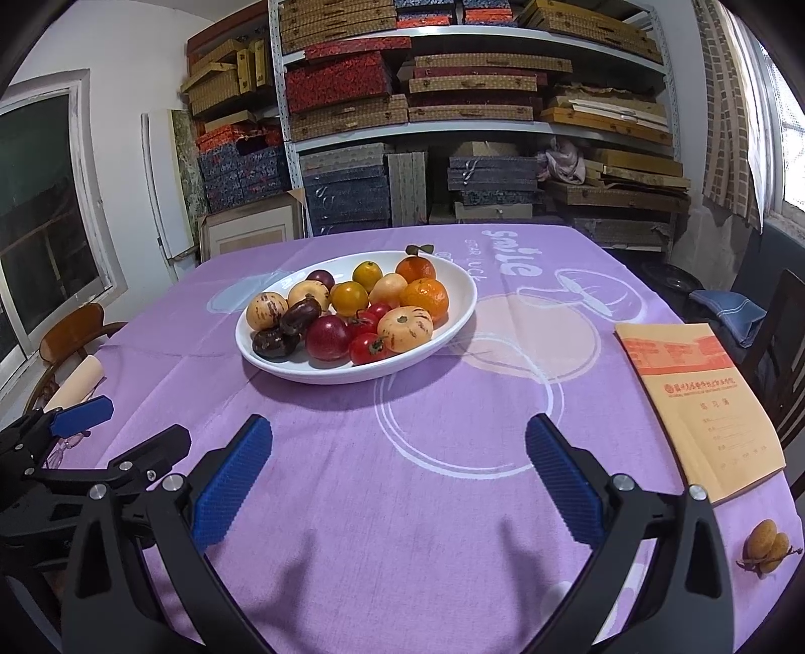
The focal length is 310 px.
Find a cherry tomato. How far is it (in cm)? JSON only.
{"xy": [367, 348], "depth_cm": 24.1}
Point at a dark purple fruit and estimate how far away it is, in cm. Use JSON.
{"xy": [320, 275], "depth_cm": 35.9}
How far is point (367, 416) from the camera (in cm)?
22.7
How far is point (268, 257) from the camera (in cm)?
62.8
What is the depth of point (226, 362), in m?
0.31
